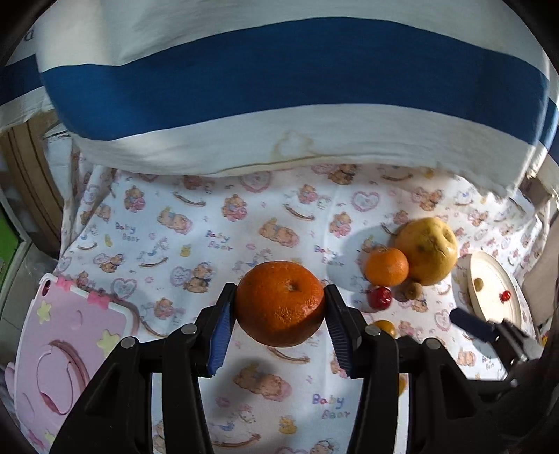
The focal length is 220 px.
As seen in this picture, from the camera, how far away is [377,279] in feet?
0.685

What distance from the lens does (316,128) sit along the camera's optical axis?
5.04 inches

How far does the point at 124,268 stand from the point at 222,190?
0.159 metres

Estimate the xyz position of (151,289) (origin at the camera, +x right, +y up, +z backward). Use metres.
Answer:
(-0.140, -0.062, -0.200)

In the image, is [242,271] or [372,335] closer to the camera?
[372,335]

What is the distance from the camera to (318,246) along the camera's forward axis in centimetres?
25.7

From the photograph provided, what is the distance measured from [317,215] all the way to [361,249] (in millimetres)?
74

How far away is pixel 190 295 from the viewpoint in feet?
0.640

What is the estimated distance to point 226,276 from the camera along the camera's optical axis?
0.216 metres

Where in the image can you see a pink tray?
(63, 349)

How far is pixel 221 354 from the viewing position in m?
0.077

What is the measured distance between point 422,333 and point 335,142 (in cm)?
23.0

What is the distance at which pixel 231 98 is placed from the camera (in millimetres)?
118

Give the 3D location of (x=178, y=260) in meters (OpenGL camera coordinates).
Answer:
(-0.117, -0.031, -0.229)

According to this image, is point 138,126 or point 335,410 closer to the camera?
point 138,126

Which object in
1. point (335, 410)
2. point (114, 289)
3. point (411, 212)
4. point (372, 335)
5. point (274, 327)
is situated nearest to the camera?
point (372, 335)

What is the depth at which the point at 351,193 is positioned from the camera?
236 mm

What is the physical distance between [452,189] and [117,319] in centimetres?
41.4
